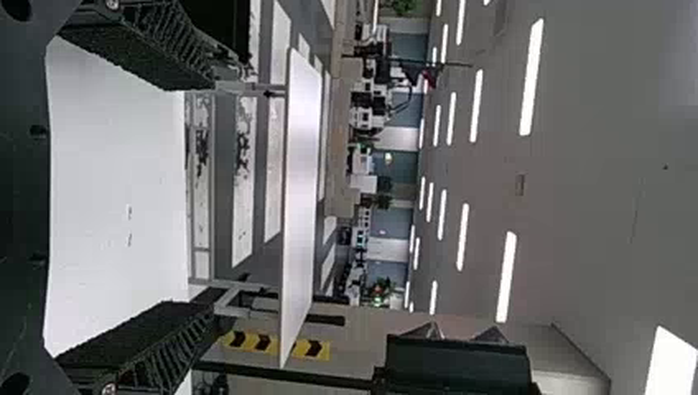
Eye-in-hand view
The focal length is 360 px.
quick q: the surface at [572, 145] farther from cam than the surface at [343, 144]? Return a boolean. False
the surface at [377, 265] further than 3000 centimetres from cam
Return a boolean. False
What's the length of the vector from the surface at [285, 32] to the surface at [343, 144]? 430 centimetres.
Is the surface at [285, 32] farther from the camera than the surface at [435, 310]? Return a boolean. False
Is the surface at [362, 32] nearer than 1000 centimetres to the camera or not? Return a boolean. True
